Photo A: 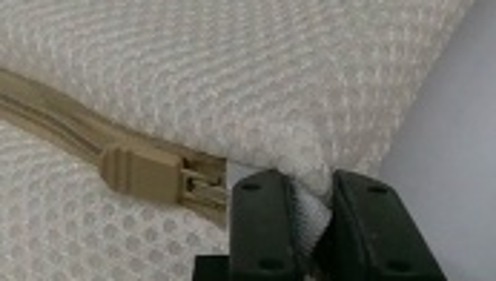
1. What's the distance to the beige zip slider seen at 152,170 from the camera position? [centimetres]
10.9
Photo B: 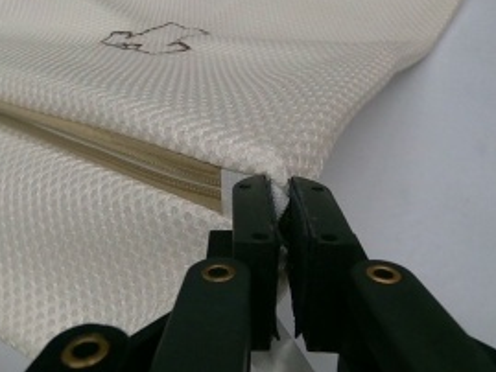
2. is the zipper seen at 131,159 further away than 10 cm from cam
Yes
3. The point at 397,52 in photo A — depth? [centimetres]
12.5
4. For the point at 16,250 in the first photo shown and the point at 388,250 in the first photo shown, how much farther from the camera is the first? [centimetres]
3.6
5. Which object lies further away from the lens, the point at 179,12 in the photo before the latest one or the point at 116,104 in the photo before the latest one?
point at 179,12 in the photo before the latest one
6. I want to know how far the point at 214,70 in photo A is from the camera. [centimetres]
12.1
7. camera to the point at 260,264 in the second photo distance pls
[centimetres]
7.7
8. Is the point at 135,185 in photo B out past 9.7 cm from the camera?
Yes
